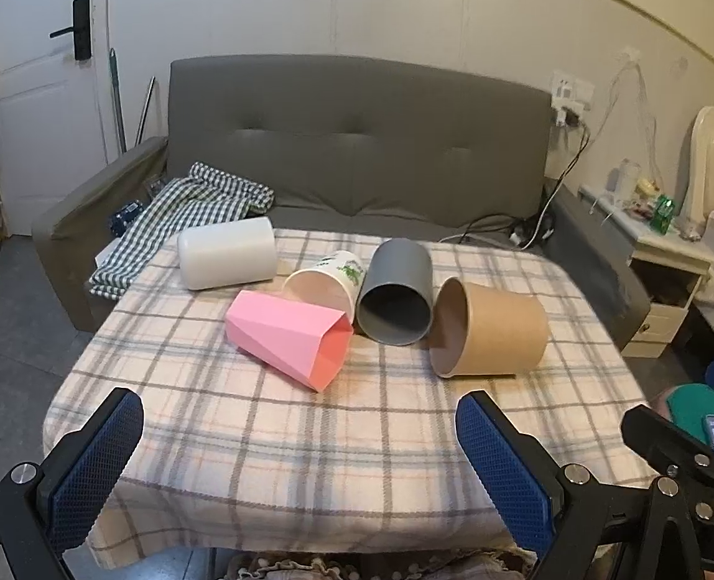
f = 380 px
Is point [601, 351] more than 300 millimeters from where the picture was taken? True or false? True.
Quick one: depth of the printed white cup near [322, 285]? I'd estimate 33.1 centimeters.
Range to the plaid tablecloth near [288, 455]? 25.1 centimeters, roughly.
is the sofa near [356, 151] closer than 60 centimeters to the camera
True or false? False.
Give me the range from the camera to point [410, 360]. Roughly 34.9 centimeters.
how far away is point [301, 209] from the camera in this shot About 106.5 centimeters.
